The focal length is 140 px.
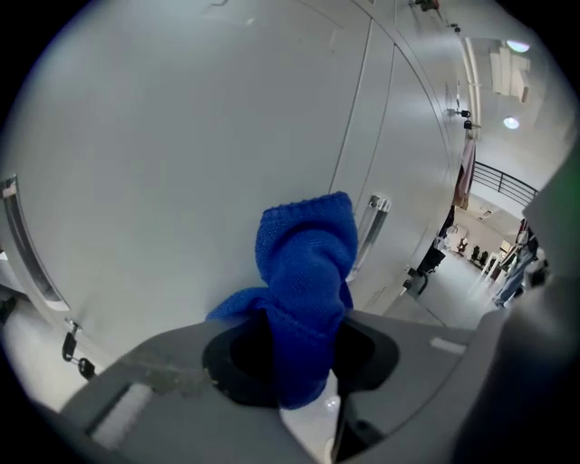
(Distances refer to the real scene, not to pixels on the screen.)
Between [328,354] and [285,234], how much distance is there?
77 millimetres

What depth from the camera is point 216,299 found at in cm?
8.1

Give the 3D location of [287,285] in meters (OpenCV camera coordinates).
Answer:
(-0.003, 0.027, 0.069)

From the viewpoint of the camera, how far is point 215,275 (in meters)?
0.072

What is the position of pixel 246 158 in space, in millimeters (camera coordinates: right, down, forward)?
(-20, -32, 52)

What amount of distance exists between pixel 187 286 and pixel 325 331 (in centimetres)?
8.4

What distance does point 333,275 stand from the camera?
7.0 cm

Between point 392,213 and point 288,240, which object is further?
point 392,213

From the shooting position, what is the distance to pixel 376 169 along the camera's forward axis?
0.285 ft

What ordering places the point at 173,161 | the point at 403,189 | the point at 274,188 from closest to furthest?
the point at 173,161, the point at 274,188, the point at 403,189

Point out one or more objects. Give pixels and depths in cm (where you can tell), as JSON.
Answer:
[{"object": "slim silver door handle", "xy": [372, 227]}, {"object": "pale grey metal locker door", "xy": [180, 135], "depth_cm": 3.6}, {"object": "blue knitted cloth", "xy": [304, 258], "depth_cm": 6.9}]

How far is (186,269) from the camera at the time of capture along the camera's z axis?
6.2cm

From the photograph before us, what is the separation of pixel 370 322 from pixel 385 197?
0.339ft

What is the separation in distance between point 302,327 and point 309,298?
0.058 feet

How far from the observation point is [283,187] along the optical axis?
65 millimetres

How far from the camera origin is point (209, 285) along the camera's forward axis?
0.073m

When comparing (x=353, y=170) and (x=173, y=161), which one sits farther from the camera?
(x=353, y=170)

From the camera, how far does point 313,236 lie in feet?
0.243
